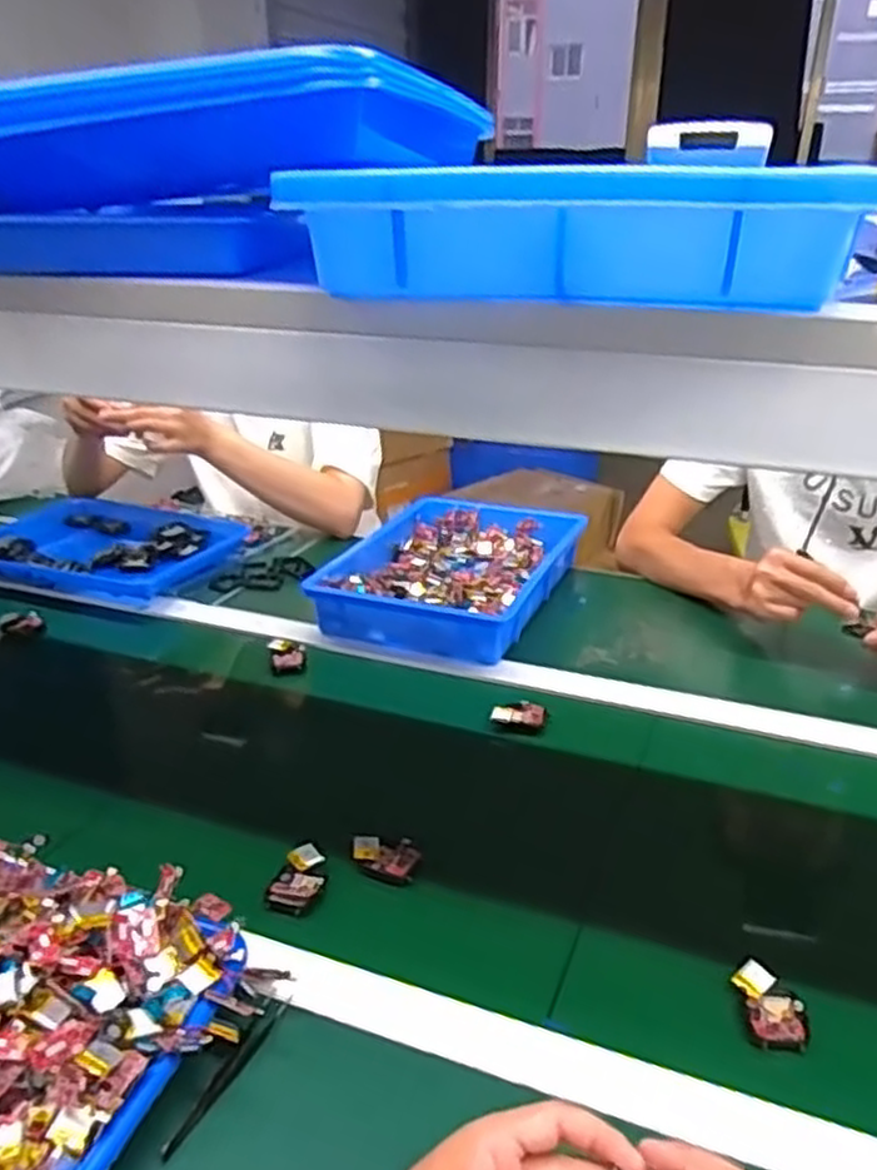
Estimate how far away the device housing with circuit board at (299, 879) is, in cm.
64.7
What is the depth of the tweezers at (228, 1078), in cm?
51.9
